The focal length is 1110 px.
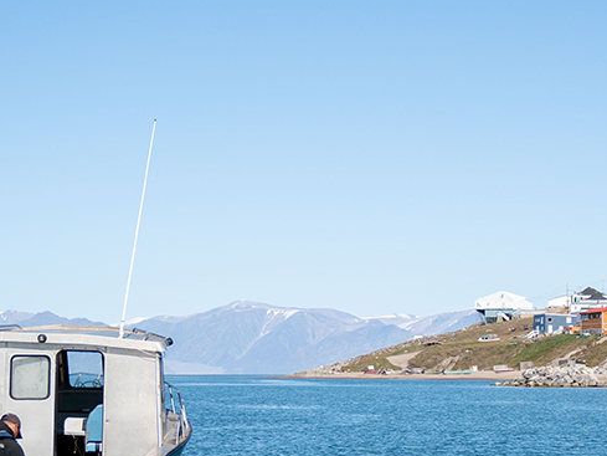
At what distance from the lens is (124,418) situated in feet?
76.0

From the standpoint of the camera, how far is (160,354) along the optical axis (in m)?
23.8

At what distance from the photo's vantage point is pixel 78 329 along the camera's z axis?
22.9 meters

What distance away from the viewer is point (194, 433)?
75.8 metres

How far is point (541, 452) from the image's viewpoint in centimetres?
5135

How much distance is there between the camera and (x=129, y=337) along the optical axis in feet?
76.7

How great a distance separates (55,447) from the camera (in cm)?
2114

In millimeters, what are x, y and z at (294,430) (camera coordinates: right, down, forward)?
(-494, 13565, 73782)

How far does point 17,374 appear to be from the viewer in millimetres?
21282

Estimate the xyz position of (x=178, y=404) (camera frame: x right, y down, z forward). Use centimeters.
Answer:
(-326, 469, 2954)

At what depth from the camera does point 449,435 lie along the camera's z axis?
217 feet
